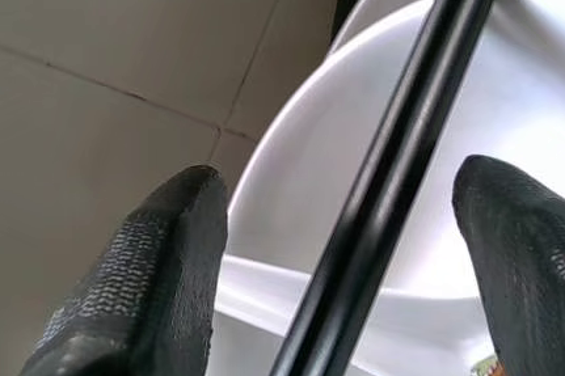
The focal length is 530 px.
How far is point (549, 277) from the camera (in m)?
0.068
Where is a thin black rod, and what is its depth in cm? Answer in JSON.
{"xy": [311, 364], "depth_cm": 9.7}
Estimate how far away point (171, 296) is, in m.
0.064
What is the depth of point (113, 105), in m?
0.243
